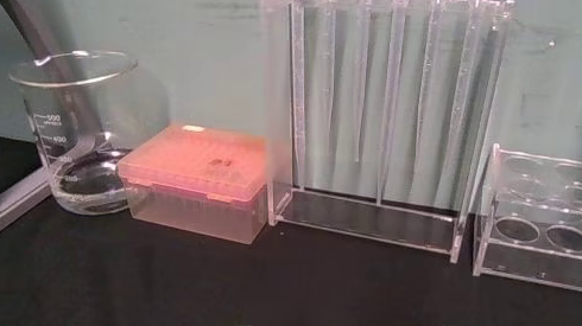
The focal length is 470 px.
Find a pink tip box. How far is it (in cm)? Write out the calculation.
Location: (196, 179)
Endpoints: (119, 167), (266, 192)
Size in pixels = √((266 - 119)² + (192 - 167)²) = 149 px
Actual size ≈ 11.9 cm
Distance from the camera = focal length · actual size / size in pixels = 470 · 11.9 / 149 = 37.5 cm
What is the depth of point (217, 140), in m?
0.403
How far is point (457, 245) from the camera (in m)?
0.355
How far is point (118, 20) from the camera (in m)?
0.409
